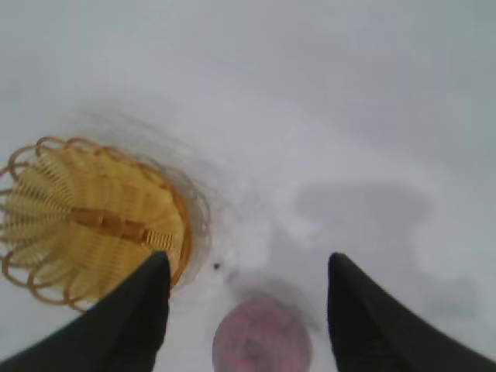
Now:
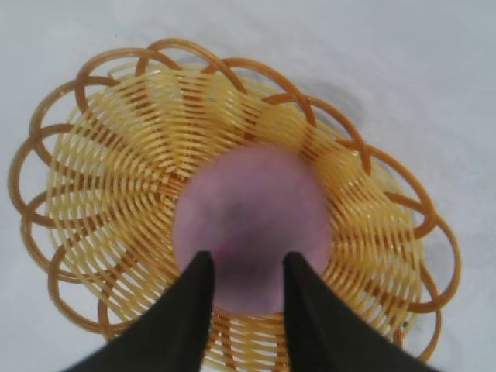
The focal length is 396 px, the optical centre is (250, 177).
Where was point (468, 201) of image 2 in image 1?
[233, 193]
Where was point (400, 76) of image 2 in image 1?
[187, 135]
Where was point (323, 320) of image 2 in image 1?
on the gripper
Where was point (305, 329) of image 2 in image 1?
on the gripper
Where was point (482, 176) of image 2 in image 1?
[238, 177]
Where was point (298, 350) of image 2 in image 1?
on the gripper
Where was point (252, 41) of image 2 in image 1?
[113, 135]
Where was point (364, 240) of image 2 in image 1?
[162, 221]
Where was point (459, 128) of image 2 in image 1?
[221, 154]
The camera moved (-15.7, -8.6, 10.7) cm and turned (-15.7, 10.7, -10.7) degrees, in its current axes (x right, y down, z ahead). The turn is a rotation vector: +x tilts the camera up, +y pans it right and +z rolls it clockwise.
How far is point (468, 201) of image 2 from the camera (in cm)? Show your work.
Same point in image 1: (233, 193)
Lens distortion: small
With the camera's turn undone = (233, 193) rotated by (15.7, -10.7, 10.7) degrees = (163, 71)
Shift in x = 163 - 468 = -305 px
Pixels from centre = 163 - 250 = -87 px
Depth = (focal length × move right - pixels from centre × move ahead) / shift = (396 × (-15.7) - (-87) × 10.7) / (-305) = (-6217.2 - (-930.9)) / (-305) = -5286.3 / (-305) = 17.3 cm
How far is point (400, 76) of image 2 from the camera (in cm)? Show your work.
Same point in image 1: (187, 135)
Lens distortion: small
With the camera's turn undone = (187, 135) rotated by (15.7, -10.7, 10.7) degrees = (121, -6)
Shift in x = 121 - 400 = -279 px
Pixels from centre = 121 - 250 = -129 px
Depth = (focal length × move right - pixels from centre × move ahead) / shift = (396 × (-15.7) - (-129) × 10.7) / (-279) = (-6217.2 - (-1380.3)) / (-279) = -4836.9 / (-279) = 17.3 cm
